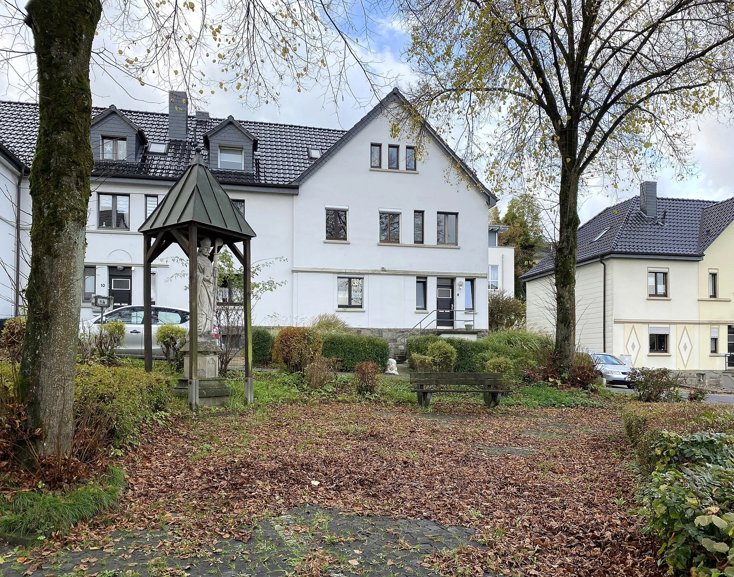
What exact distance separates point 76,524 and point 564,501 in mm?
4281

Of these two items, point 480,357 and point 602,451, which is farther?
point 480,357

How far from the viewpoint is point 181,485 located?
5520 millimetres

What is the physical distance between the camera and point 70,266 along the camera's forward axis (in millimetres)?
5203

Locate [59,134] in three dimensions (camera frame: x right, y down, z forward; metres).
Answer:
(-2.81, -1.41, 5.18)

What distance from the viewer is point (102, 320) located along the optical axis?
13930mm

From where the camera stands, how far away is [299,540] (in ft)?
14.2

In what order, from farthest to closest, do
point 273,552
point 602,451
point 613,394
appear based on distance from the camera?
point 613,394
point 602,451
point 273,552

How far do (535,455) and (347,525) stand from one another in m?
3.71

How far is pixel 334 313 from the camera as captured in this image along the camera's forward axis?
2423 centimetres

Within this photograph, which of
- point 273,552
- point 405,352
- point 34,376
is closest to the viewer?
point 273,552

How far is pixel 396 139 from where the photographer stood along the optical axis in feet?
82.3

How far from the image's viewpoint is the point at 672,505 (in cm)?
363

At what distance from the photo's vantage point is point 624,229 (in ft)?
101

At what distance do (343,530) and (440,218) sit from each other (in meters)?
22.2

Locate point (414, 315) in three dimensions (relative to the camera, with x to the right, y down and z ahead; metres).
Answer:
(2.10, 1.22, 25.19)

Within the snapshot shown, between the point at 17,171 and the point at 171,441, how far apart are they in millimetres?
18510

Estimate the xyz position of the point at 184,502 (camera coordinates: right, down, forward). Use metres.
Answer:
(-1.63, 1.91, 5.05)

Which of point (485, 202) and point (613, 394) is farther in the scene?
point (485, 202)

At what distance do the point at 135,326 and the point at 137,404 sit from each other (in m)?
9.82

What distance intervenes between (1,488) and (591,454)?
6.78 m

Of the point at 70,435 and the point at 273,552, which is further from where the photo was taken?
the point at 70,435

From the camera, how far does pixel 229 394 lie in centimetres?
1001
